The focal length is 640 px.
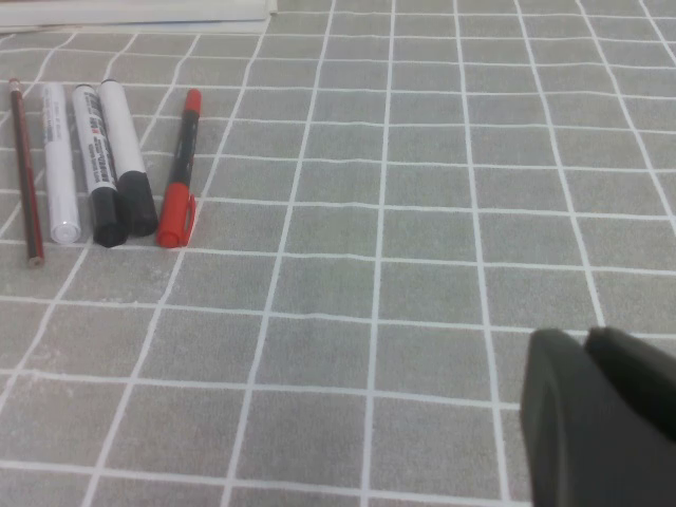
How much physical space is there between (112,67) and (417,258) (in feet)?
0.90

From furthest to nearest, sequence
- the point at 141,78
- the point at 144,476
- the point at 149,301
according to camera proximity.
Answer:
the point at 141,78 → the point at 149,301 → the point at 144,476

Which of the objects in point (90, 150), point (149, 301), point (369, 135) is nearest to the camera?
point (149, 301)

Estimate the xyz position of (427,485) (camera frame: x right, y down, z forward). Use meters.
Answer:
(0.034, 0.078, 0.223)

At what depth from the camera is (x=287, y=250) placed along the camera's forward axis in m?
0.31

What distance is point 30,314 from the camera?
285 millimetres

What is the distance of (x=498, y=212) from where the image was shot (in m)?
0.33

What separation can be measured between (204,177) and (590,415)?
297 millimetres

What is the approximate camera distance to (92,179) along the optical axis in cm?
33.4

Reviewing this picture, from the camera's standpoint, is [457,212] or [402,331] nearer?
[402,331]

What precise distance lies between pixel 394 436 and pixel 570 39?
0.34 meters

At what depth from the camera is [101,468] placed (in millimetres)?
231

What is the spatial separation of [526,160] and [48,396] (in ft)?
0.87

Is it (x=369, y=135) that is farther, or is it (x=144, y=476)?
(x=369, y=135)

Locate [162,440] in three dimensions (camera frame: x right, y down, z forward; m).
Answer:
(-0.062, 0.067, 0.238)

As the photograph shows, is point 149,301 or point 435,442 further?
point 149,301

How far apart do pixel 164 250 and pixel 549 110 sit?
0.24m

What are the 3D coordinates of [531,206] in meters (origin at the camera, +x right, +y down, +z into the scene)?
(0.103, -0.028, 0.327)

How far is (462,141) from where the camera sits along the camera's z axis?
370 millimetres

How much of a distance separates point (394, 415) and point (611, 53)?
1.073ft

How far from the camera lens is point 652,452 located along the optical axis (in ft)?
0.24

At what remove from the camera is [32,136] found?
0.39 m

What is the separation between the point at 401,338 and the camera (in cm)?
26.9
